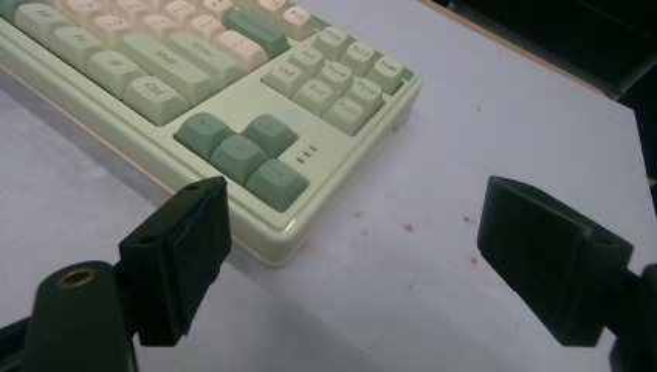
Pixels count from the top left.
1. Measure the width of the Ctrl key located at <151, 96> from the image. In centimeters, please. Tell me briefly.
2.2 cm wide.
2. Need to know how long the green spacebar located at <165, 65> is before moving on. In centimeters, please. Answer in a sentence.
It's 5.0 cm long.
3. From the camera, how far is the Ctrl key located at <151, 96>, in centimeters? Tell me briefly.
14.1 cm.
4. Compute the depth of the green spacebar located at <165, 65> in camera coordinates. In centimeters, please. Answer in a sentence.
That's 15.4 cm.
